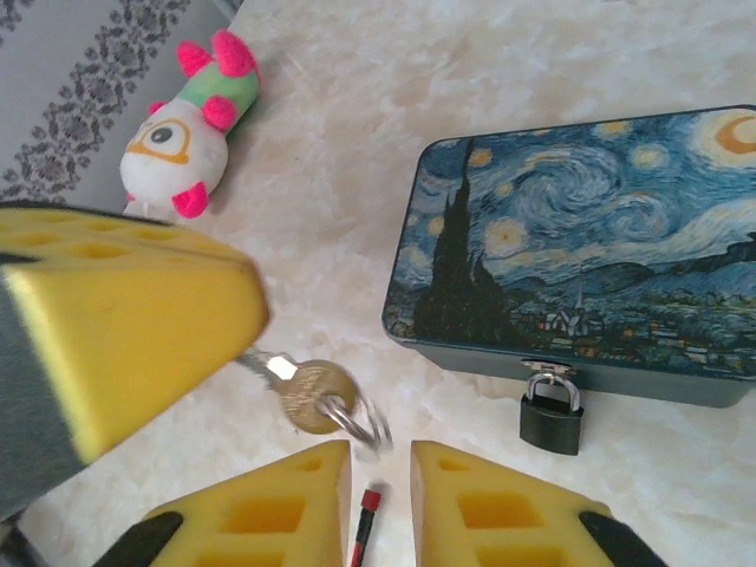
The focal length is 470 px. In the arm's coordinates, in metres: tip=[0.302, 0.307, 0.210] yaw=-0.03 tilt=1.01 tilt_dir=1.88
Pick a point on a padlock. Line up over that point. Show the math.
Padlock: at (553, 414)
Going straight down, the gripper lands at: (550, 502)
Gap right in the image: about 0.014 m
Gap up in the image: about 0.040 m
Image right, in the arm's axes = (cos(yaw), sin(yaw)) = (cos(-0.03), sin(-0.03)) = (1.000, -0.030)
Image up, in the arm's axes = (-sin(yaw), cos(yaw)) = (0.030, 1.000)
Move = gap right * image right + gap up * image up = 0.014 * (1.000, -0.030) + 0.040 * (0.030, 1.000) = (0.015, 0.040) m
New position = tip + move = (0.302, 0.307) + (0.015, 0.040) = (0.317, 0.347) m
Distance to move = sqrt(0.015^2 + 0.040^2) = 0.043 m
Already lined up (within 0.02 m)? 0.043 >= 0.02, so no
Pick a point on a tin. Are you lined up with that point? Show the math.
Tin: at (591, 236)
Going straight down, the gripper lands at: (550, 502)
Gap right in the image: about 0.051 m
Gap up in the image: about 0.112 m
Image right, in the arm's axes = (cos(yaw), sin(yaw)) = (cos(-0.03), sin(-0.03)) = (1.000, -0.030)
Image up, in the arm's axes = (-sin(yaw), cos(yaw)) = (0.030, 1.000)
Move = gap right * image right + gap up * image up = 0.051 * (1.000, -0.030) + 0.112 * (0.030, 1.000) = (0.054, 0.110) m
New position = tip + move = (0.302, 0.307) + (0.054, 0.110) = (0.356, 0.417) m
Distance to move = sqrt(0.054^2 + 0.110^2) = 0.123 m
Lined up (within 0.02 m)? 0.123 >= 0.02, so no
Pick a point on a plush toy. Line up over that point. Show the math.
Plush toy: at (189, 131)
Going straight down, the gripper lands at: (550, 502)
Gap right in the image: about -0.271 m
Gap up in the image: about 0.335 m
Image right, in the arm's axes = (cos(yaw), sin(yaw)) = (cos(-0.03), sin(-0.03)) = (1.000, -0.030)
Image up, in the arm's axes = (-sin(yaw), cos(yaw)) = (0.030, 1.000)
Move = gap right * image right + gap up * image up = -0.271 * (1.000, -0.030) + 0.335 * (0.030, 1.000) = (-0.261, 0.343) m
New position = tip + move = (0.302, 0.307) + (-0.261, 0.343) = (0.041, 0.650) m
Distance to move = sqrt((-0.261)^2 + 0.343^2) = 0.431 m
Already lined up (within 0.02 m)? 0.431 >= 0.02, so no
